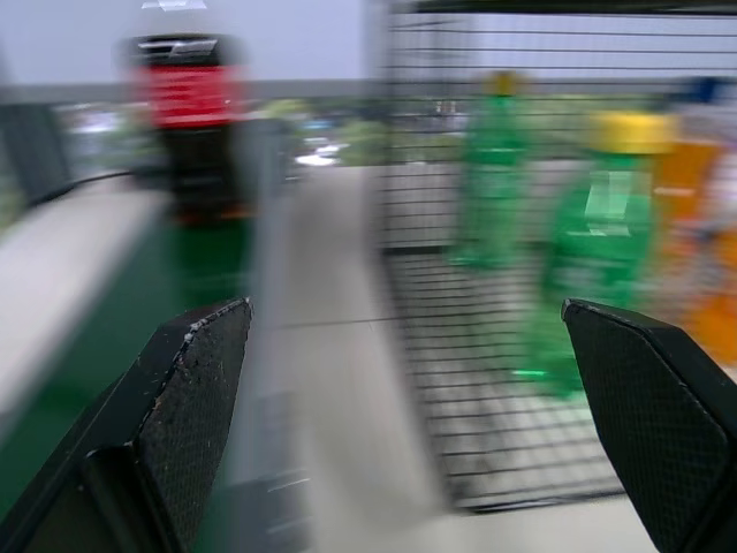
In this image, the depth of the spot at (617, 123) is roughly 20.6cm.
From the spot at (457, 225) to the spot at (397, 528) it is 26.2cm.
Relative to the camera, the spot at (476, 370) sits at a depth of 29.1cm.
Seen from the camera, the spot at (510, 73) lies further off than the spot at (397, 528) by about 13.7cm.
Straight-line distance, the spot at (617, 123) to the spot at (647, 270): 7.8cm.
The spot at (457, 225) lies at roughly 39.8cm from the camera.
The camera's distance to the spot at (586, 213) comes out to 22.2cm.
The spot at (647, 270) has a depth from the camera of 23.3cm.
